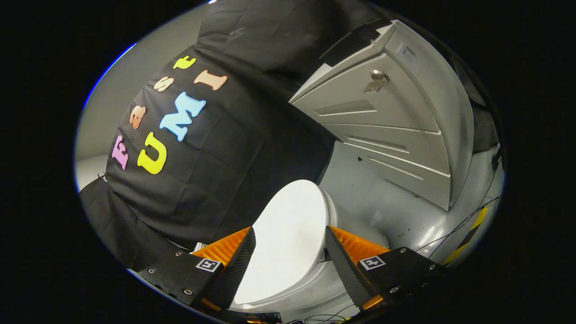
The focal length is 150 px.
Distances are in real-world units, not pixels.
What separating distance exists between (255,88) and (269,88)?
12.4 cm

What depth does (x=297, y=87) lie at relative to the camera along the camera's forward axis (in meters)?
1.003

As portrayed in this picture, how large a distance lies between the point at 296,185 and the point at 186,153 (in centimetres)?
96.1

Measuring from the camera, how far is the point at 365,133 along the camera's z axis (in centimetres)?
29.3

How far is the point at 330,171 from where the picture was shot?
3.696 ft

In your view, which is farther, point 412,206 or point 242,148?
point 242,148

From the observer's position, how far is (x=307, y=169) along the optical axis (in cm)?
126.6

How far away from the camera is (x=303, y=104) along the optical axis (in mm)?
371

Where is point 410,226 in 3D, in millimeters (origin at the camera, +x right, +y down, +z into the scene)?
(468, 269, 401)

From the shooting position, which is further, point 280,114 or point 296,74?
point 280,114

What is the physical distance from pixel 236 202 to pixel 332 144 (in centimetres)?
103.9

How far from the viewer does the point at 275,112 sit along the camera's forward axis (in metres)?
1.100

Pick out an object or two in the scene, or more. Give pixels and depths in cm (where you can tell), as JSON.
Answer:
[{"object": "metal latch", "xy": [375, 81], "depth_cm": 11.0}, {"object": "yellow-and-black strip", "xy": [474, 227]}, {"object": "grey panelled cabinet door", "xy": [382, 126], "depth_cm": 20.8}, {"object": "grey floor", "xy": [396, 211], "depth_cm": 50.2}]

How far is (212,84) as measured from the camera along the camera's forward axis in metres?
0.882

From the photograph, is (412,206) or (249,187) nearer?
(412,206)

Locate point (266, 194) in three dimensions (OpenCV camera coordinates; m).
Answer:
(-0.214, 0.240, 1.138)

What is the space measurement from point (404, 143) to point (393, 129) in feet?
0.128

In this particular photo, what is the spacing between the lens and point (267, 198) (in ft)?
3.769
